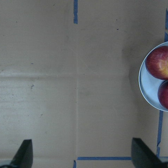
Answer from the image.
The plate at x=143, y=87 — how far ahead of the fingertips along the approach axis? 272 mm
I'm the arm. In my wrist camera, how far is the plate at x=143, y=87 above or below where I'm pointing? Up: 22 mm
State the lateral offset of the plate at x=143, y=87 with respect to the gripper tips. Right: 182 mm
